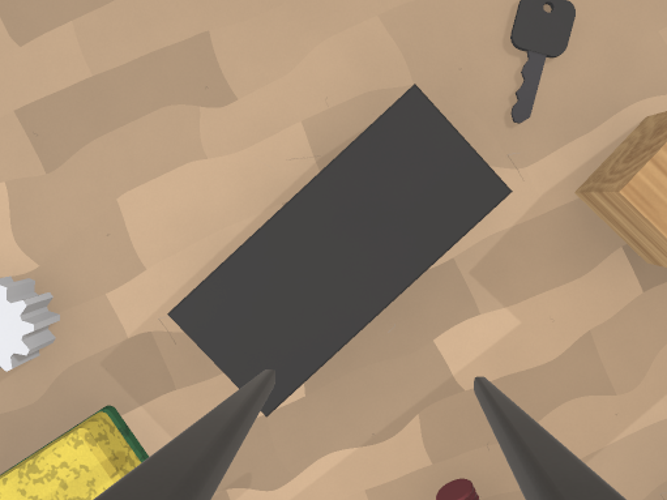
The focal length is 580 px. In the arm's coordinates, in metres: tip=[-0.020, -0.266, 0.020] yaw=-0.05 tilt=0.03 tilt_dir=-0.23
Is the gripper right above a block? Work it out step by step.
Block: at (341, 248)
Spot straight below the gripper: (371, 326)
Gap right in the picture ≈ -0.012 m
Gap up in the picture ≈ 0.034 m
Picture right, in the arm's axes = (cos(yaw), sin(yaw)) = (cos(-0.05), sin(-0.05)) = (0.999, -0.050)
Picture up, in the arm's axes = (-sin(yaw), cos(yaw)) = (0.050, 0.999)
Move = gap right × picture right + gap up × picture up = -0.012 × (0.999, -0.050) + 0.034 × (0.050, 0.999) = (-0.010, 0.035) m
Target = tip + move = (-0.020, -0.266) + (-0.010, 0.035) = (-0.030, -0.231) m
Distance to move = √((-0.010)² + 0.035²) = 0.036 m
Lined up (within 0.02 m)? 0.036 ≥ 0.02, so no
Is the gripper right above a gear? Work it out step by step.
Gear: at (12, 319)
Spot straight below the gripper: (371, 326)
Gap right in the picture ≈ -0.131 m
Gap up in the picture ≈ 0.003 m
Picture right, in the arm's axes = (cos(yaw), sin(yaw)) = (cos(-0.05), sin(-0.05)) = (0.999, -0.050)
Picture up, in the arm's axes = (-sin(yaw), cos(yaw)) = (0.050, 0.999)
Move = gap right × picture right + gap up × picture up = -0.131 × (0.999, -0.050) + 0.003 × (0.050, 0.999) = (-0.131, 0.010) m
Target = tip + move = (-0.020, -0.266) + (-0.131, 0.010) = (-0.151, -0.256) m
Distance to move = √((-0.131)² + 0.010²) = 0.131 m
Lined up (within 0.02 m)? 0.131 ≥ 0.02, so no
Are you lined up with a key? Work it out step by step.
Key: at (538, 42)
Spot straight below the gripper: (371, 326)
Gap right in the picture ≈ 0.060 m
Gap up in the picture ≈ 0.113 m
Picture right, in the arm's axes = (cos(yaw), sin(yaw)) = (cos(-0.05), sin(-0.05)) = (0.999, -0.050)
Picture up, in the arm's axes = (-sin(yaw), cos(yaw)) = (0.050, 0.999)
Move = gap right × picture right + gap up × picture up = 0.060 × (0.999, -0.050) + 0.113 × (0.050, 0.999) = (0.066, 0.110) m
Target = tip + move = (-0.020, -0.266) + (0.066, 0.110) = (0.046, -0.156) m
Distance to move = √(0.066² + 0.110²) = 0.128 m
Lined up (within 0.02 m)? 0.128 ≥ 0.02, so no
